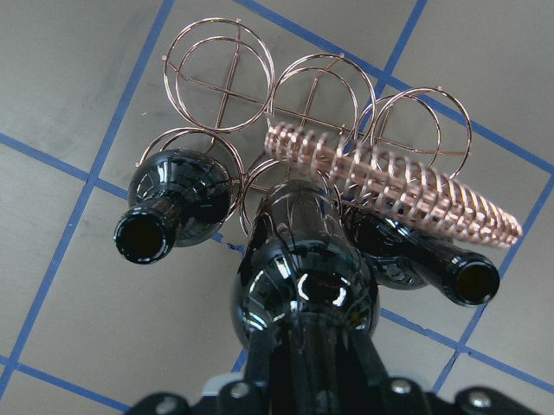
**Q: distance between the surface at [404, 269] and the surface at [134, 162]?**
30.4 cm

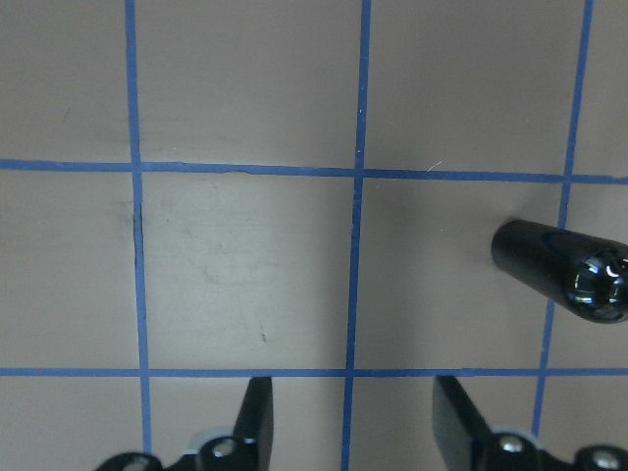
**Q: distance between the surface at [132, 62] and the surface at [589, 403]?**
67.3 cm

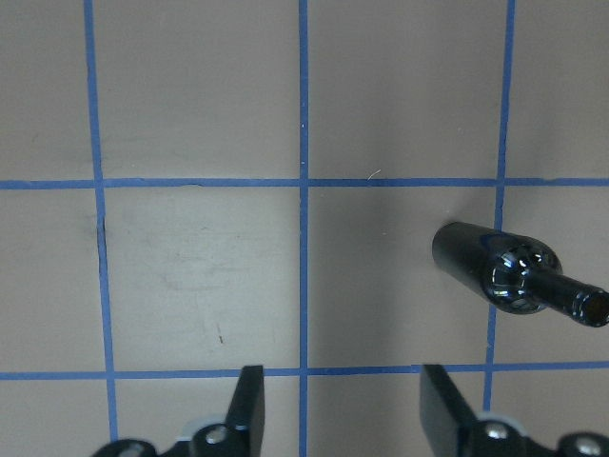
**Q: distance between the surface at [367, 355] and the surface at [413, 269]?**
12.4 cm

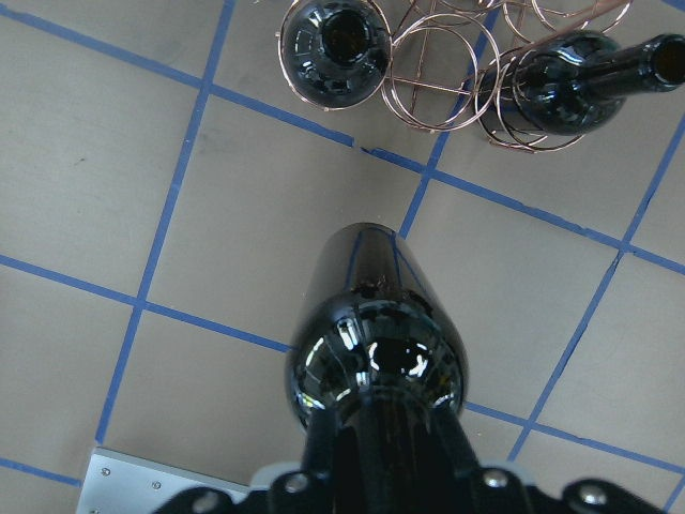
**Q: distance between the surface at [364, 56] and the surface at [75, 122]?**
36.5 cm

